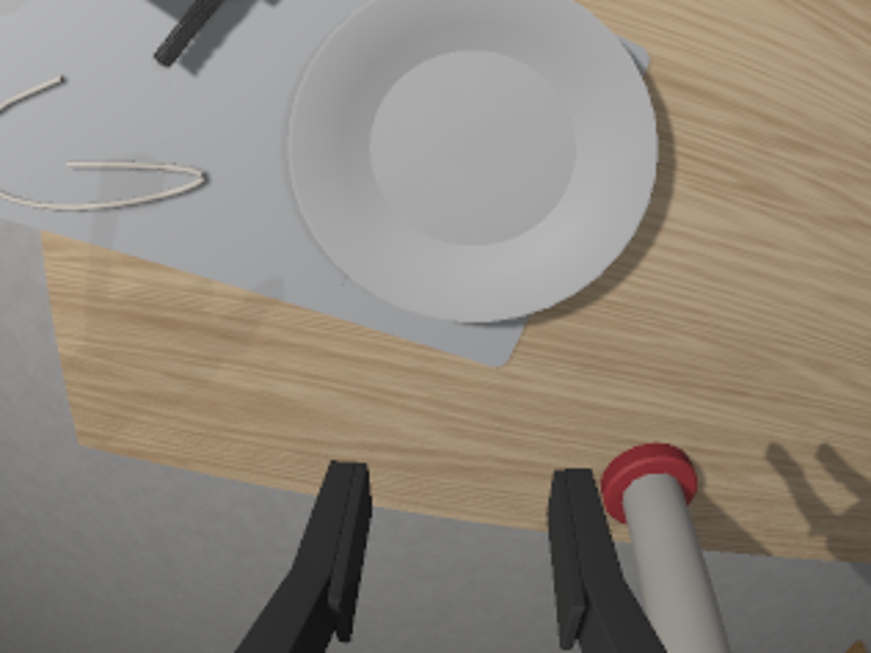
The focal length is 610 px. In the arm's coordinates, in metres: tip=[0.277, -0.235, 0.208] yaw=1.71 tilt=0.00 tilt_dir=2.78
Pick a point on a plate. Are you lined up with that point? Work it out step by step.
Plate: at (472, 147)
Spot straight below the gripper: (469, 151)
Gap right in the image ≈ 0.001 m
Gap up in the image ≈ 0.003 m
Image right, in the arm's axes = (cos(yaw), sin(yaw)) = (cos(1.71), sin(1.71)) = (-0.139, 0.990)
Image up, in the arm's axes = (-sin(yaw), cos(yaw)) = (-0.990, -0.139)
Move = gap right * image right + gap up * image up = 0.001 * (-0.139, 0.990) + 0.003 * (-0.990, -0.139) = (-0.003, 0.001) m
Target = tip + move = (0.277, -0.235) + (-0.003, 0.001) = (0.274, -0.234) m
Length of the move = sqrt((-0.003)^2 + 0.001^2) = 0.003 m
Lined up (within 0.02 m)? 0.003 < 0.02, so yes
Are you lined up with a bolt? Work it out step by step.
Bolt: at (208, 4)
Spot straight below the gripper: (469, 151)
Gap right in the image ≈ -0.162 m
Gap up in the image ≈ 0.110 m
Image right, in the arm's axes = (cos(yaw), sin(yaw)) = (cos(1.71), sin(1.71)) = (-0.139, 0.990)
Image up, in the arm's axes = (-sin(yaw), cos(yaw)) = (-0.990, -0.139)
Move = gap right * image right + gap up * image up = -0.162 * (-0.139, 0.990) + 0.110 * (-0.990, -0.139) = (-0.086, -0.176) m
Target = tip + move = (0.277, -0.235) + (-0.086, -0.176) = (0.191, -0.411) m
Length of the move = sqrt((-0.086)^2 + (-0.176)^2) = 0.196 m
Lined up (within 0.02 m)? 0.196 >= 0.02, so no
